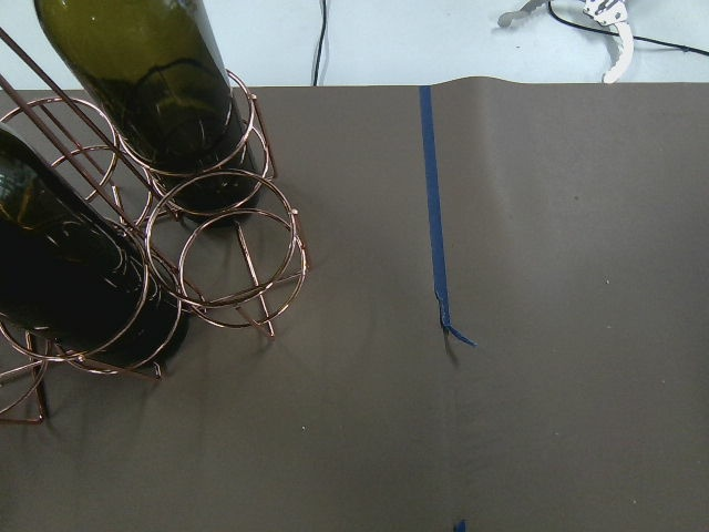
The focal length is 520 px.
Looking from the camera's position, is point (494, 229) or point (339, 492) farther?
point (494, 229)

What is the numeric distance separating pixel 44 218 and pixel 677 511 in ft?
1.419

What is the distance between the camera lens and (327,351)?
39.5cm

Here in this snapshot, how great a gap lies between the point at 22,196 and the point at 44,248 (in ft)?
0.088

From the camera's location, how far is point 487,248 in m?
0.423

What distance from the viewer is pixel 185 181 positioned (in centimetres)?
33.9

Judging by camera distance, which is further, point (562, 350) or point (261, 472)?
point (562, 350)

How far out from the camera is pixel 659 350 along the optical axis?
0.397m

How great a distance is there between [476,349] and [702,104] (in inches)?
12.53

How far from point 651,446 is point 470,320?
6.18 inches

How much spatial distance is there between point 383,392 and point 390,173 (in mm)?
185

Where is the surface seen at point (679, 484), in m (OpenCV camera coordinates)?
(0.232, 0.154, 0.366)

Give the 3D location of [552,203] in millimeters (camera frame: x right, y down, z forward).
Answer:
(167, -56, 436)

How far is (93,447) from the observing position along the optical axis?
1.221ft

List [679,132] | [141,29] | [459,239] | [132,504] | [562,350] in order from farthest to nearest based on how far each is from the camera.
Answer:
[679,132] → [459,239] → [562,350] → [132,504] → [141,29]

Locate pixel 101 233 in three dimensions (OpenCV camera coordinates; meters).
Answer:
(-0.133, -0.019, 0.269)

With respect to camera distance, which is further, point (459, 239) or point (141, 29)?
point (459, 239)

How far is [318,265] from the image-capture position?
1.371ft

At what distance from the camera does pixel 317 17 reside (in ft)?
2.024

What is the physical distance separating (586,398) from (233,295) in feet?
0.918

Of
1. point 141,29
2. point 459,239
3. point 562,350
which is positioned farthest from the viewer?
point 459,239

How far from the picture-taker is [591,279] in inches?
16.33

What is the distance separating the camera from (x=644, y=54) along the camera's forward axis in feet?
1.950
